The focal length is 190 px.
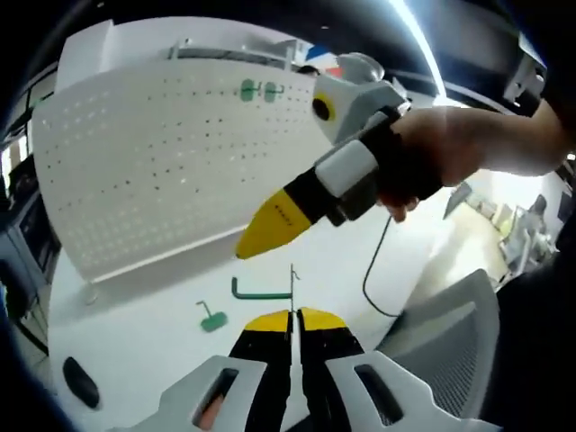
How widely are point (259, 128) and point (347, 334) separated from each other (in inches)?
14.81

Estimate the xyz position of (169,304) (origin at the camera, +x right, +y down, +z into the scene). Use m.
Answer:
(-0.205, 0.143, 0.254)

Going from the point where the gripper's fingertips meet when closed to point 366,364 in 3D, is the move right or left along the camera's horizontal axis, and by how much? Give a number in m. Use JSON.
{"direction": "right", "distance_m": 0.030}

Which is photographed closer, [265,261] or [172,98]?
[172,98]

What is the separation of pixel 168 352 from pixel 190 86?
1.335 ft

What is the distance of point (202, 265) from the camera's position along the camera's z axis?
34.2 cm

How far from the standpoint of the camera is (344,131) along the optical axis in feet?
0.470

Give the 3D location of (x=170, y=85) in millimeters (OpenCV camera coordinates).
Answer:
(-186, -209, 196)

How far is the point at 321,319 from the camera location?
0.283 ft

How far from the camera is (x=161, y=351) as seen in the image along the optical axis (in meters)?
0.181

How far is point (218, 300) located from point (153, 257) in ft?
0.581

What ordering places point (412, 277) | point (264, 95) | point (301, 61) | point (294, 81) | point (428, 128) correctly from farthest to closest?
point (301, 61) → point (412, 277) → point (294, 81) → point (264, 95) → point (428, 128)

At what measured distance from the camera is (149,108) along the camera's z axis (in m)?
0.195

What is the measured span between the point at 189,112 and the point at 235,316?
0.336 meters

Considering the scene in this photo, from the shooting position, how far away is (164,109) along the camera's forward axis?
0.213 meters

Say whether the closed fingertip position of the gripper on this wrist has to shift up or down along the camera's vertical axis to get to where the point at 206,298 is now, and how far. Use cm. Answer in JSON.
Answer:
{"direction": "down", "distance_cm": 8.2}

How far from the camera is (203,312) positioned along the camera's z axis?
258mm

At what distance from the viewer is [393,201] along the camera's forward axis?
123mm

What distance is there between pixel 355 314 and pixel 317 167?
0.931ft

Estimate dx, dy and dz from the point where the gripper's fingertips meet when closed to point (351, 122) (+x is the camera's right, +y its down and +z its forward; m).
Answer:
(0.050, -0.126, 0.006)

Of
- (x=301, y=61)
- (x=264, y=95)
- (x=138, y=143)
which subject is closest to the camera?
(x=138, y=143)

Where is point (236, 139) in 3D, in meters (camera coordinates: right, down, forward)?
(-0.104, -0.154, 0.331)

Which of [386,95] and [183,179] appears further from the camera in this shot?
[183,179]

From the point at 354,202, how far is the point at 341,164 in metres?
0.026

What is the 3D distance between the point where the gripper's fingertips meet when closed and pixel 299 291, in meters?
0.215

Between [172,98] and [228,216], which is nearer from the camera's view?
[172,98]

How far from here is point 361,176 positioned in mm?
97
